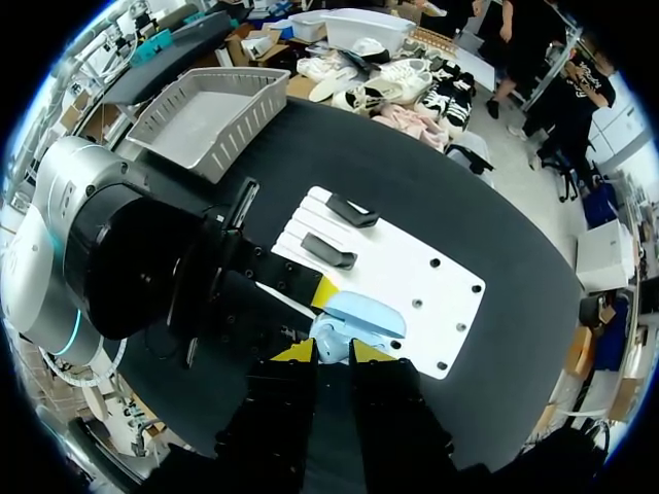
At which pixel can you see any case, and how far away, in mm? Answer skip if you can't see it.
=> (362, 314), 106 mm
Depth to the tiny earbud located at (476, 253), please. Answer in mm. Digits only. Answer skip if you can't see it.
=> skip
